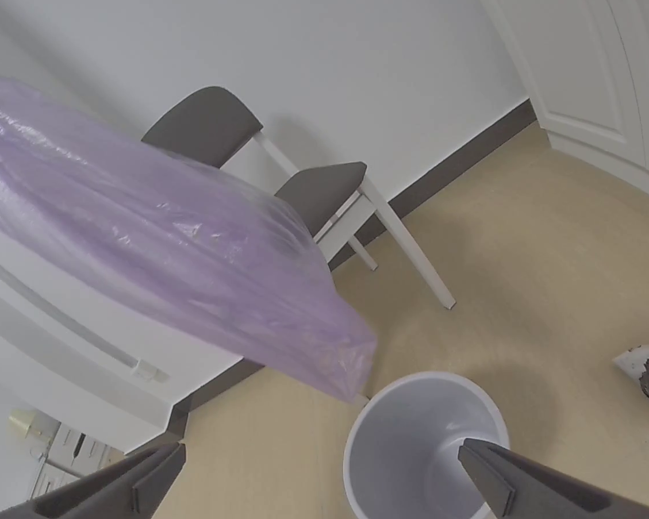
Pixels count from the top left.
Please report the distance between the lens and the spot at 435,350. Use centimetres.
Its depth is about 67.0 cm.
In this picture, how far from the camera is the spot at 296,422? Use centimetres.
That's 79.4 cm.
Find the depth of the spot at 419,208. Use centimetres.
Around 111.7 cm.
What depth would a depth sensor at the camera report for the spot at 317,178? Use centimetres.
63.7 cm or so.
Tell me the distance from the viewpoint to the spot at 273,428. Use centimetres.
About 83.7 cm from the camera.
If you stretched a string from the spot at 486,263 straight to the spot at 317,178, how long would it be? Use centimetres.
That's roughly 49.1 cm.
